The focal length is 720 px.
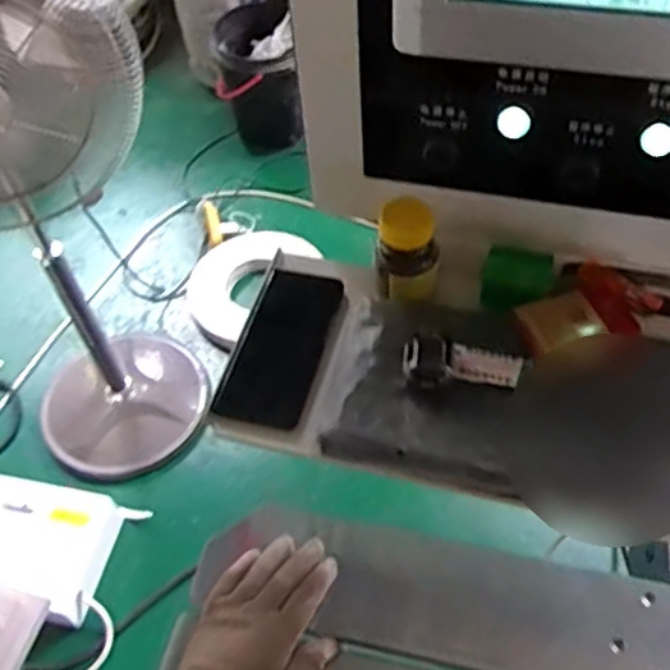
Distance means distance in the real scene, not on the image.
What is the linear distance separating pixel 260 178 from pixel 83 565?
1363 millimetres

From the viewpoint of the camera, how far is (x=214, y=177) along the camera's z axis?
8.015 ft

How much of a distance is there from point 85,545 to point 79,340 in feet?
2.011

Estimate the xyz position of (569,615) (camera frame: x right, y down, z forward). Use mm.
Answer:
(212, 253, 648)

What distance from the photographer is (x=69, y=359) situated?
1956 millimetres

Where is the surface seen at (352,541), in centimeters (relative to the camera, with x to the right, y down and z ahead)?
(1.7, 20.4, 71.0)

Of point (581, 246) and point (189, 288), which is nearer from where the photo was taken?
point (581, 246)

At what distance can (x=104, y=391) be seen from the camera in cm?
185.8

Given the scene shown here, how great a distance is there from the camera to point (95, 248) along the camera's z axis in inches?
88.66

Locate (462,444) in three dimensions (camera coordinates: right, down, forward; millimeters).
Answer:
(99, 85, 559)

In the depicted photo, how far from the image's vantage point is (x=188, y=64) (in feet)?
8.618

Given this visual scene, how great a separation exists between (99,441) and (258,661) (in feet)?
4.415

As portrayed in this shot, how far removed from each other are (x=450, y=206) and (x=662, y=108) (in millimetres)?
188

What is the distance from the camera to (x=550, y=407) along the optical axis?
592 mm

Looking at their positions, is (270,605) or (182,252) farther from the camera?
(182,252)

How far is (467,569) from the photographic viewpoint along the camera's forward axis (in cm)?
69.7

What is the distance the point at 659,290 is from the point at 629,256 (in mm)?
43

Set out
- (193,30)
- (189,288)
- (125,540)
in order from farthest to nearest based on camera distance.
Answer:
(193,30), (189,288), (125,540)

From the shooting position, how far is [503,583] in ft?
2.240

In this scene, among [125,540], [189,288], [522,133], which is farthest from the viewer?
[189,288]

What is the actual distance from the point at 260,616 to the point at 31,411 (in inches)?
57.24

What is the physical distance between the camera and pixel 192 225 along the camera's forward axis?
2.266 metres

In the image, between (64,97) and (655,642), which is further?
(64,97)
